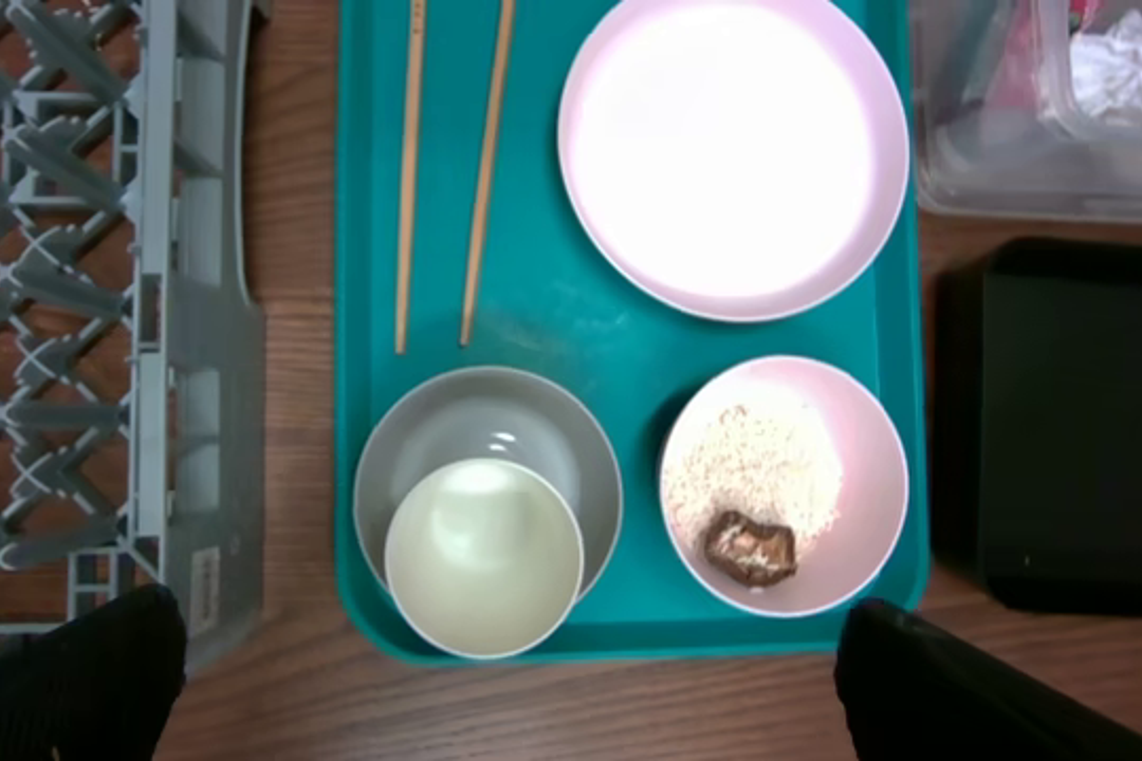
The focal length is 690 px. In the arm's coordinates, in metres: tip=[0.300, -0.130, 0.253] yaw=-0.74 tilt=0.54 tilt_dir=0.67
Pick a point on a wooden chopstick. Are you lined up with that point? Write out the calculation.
Wooden chopstick: at (491, 138)
Spot straight below the gripper: (469, 503)
Offset right in the picture ~ 0.012 m
Offset up in the picture ~ 0.180 m
Picture right, in the arm's axes = (cos(yaw), sin(yaw)) = (cos(-0.74), sin(-0.74)) = (0.738, -0.674)
Picture up, in the arm's axes = (-sin(yaw), cos(yaw)) = (0.674, 0.738)
Move = offset right * picture right + offset up * picture up = 0.012 * (0.738, -0.674) + 0.180 * (0.674, 0.738) = (0.130, 0.125) m
New position = tip + move = (0.300, -0.130) + (0.130, 0.125) = (0.430, -0.005) m
Distance to move = sqrt(0.130**2 + 0.125**2) = 0.180 m
Lined up (within 0.02 m)? 0.180 >= 0.02, so no
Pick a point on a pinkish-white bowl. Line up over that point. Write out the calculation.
Pinkish-white bowl: at (734, 146)
Spot straight below the gripper: (469, 503)
Offset right in the picture ~ 0.143 m
Offset up in the picture ~ 0.180 m
Picture right, in the arm's axes = (cos(yaw), sin(yaw)) = (cos(-0.74), sin(-0.74)) = (0.738, -0.674)
Picture up, in the arm's axes = (-sin(yaw), cos(yaw)) = (0.674, 0.738)
Move = offset right * picture right + offset up * picture up = 0.143 * (0.738, -0.674) + 0.180 * (0.674, 0.738) = (0.227, 0.036) m
New position = tip + move = (0.300, -0.130) + (0.227, 0.036) = (0.527, -0.094) m
Distance to move = sqrt(0.227**2 + 0.036**2) = 0.230 m
Lined up before moving (within 0.02 m)? 0.230 >= 0.02, so no
